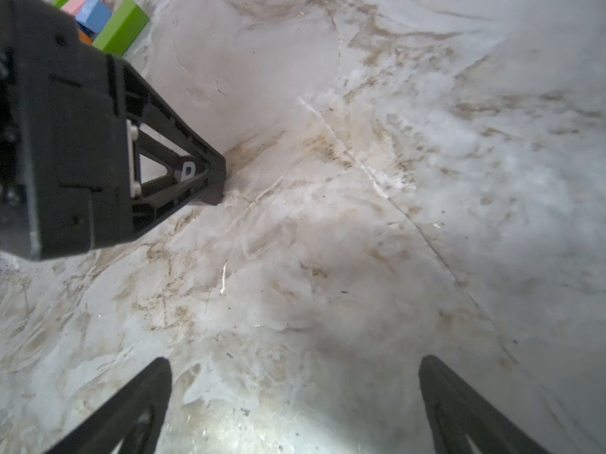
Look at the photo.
Input: Looking at this photo, what's the depth of the point at <328, 184>? [m] Format: JSON
Output: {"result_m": 0.145}
Input: Which sits closer to the camera, the point at <331, 64> or the point at <180, 70>, in this frame? Format: JSON
Output: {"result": "point at <331, 64>"}
Input: Say the depth of the point at <185, 202>. [m] Format: JSON
Output: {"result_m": 0.125}
